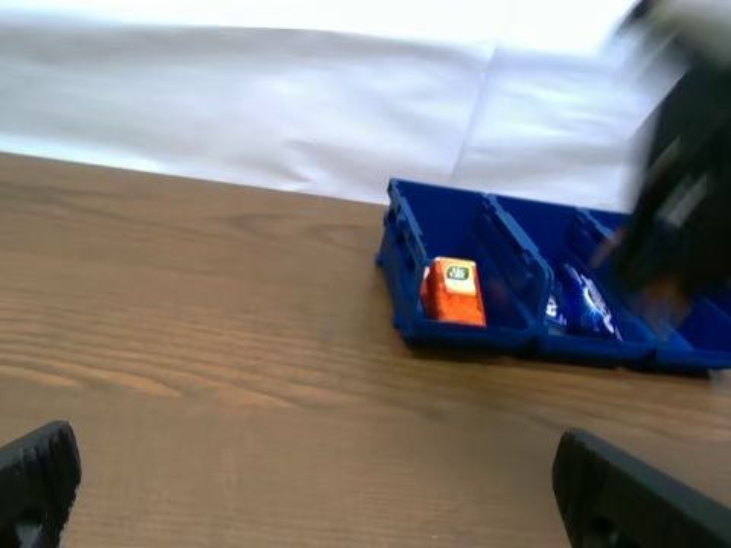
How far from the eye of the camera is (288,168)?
0.584m

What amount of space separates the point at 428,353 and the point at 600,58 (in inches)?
15.36

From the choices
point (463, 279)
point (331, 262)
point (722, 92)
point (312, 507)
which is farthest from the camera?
point (331, 262)

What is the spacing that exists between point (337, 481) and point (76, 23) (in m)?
0.527

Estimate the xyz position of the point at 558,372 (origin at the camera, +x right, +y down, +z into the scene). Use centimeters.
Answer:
(15.3, 7.9, 41.6)

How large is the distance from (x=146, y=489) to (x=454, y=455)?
0.604 feet

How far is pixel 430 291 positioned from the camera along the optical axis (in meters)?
0.408

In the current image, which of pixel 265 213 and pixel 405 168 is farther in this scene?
pixel 405 168

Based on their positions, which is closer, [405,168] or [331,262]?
[331,262]

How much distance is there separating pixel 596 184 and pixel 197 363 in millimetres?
534

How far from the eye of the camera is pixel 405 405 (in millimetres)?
346

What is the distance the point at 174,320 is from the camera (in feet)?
1.194

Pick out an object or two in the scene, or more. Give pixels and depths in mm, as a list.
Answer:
- orange candy (454, 289): 402 mm

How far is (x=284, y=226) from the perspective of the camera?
0.532m

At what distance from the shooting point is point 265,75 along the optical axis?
0.529 metres

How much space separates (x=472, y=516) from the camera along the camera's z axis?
28.4 cm

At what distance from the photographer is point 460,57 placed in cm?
53.7

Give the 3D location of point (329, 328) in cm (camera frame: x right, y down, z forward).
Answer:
(-3.0, 4.4, 39.9)
